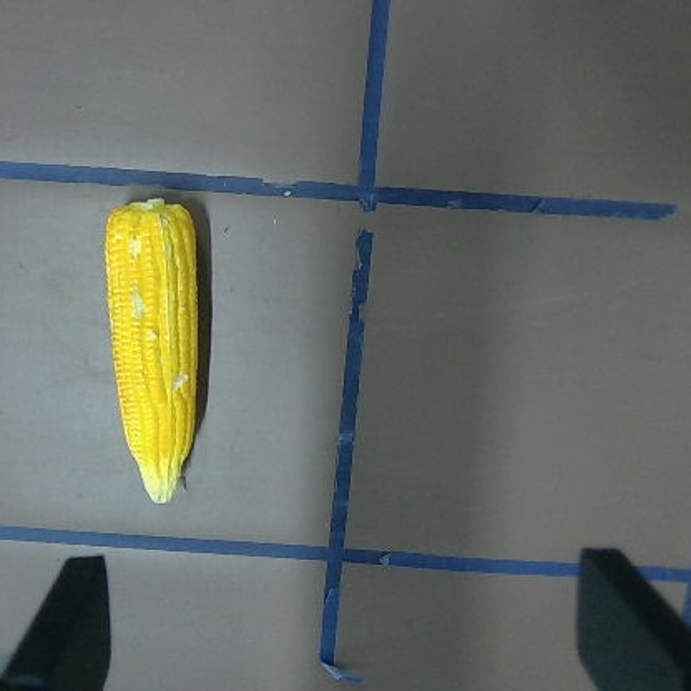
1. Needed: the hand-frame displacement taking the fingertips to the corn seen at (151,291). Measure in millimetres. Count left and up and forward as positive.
(81, 31, 267)
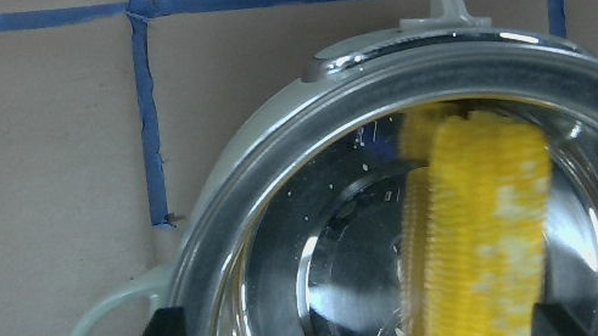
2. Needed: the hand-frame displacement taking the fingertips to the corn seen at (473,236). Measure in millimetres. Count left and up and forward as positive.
(-54, 2, 68)
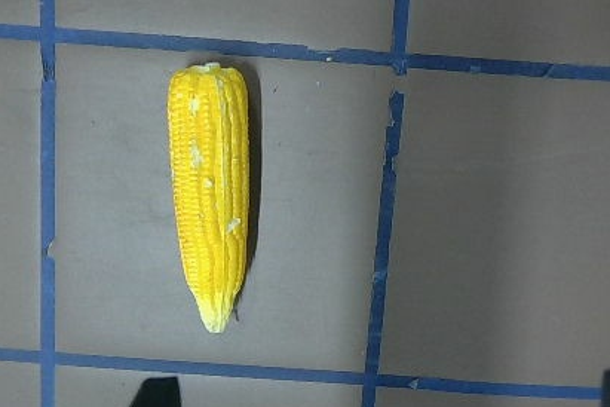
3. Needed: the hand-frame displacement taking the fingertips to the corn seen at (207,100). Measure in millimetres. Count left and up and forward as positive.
(90, 56, 271)
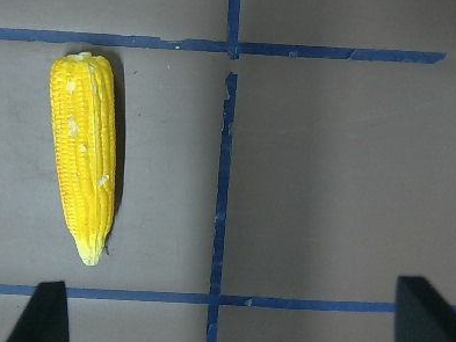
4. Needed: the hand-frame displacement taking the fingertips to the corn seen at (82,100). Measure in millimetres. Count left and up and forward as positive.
(93, 29, 264)
